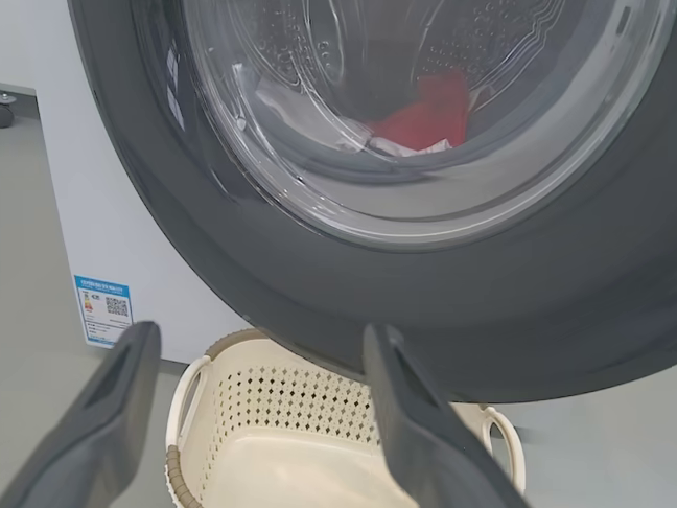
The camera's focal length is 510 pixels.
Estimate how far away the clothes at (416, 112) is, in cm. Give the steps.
Real span ≈ 7.3 cm
Endpoints: (385, 117), (468, 106)
Span in the image = √((468 - 385)² + (117 - 106)²) = 84 px
Depth = focal length × real span / span in the image = 510 × 7.3 / 84 = 44.3 cm
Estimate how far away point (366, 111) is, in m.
0.482
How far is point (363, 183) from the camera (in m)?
0.469
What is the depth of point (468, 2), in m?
0.404
